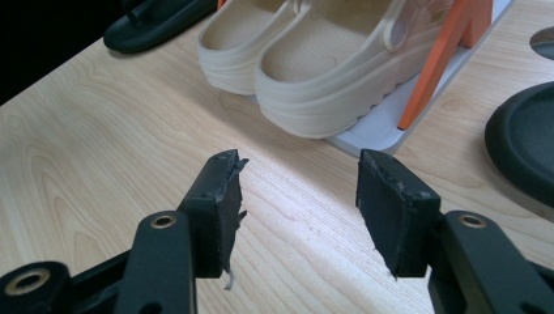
distance from camera to the beige clogs @ [312, 59]	0.237 metres
farthest of the spot at [378, 117] and the spot at [173, 39]	The spot at [173, 39]
the spot at [231, 128] → the beige clogs @ [312, 59] length	0.098 metres
distant one of the spot at [309, 128], the spot at [231, 128]	The spot at [231, 128]
the spot at [56, 271] distance from viewpoint	0.056 metres
depth at the spot at [180, 241]	0.063 metres
